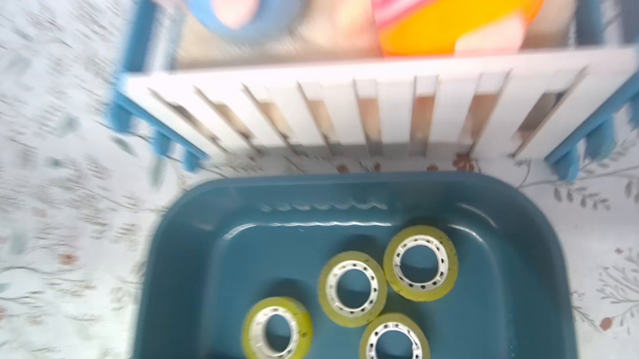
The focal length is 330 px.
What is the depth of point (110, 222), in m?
0.318
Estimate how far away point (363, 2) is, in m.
0.204
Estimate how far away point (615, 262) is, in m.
0.218
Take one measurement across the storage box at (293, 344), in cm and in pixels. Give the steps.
Actual size ≈ 24.7 cm
Edges: (133, 349), (575, 337)
Apparent size = √((575 - 133)² + (349 - 337)²) = 442 px
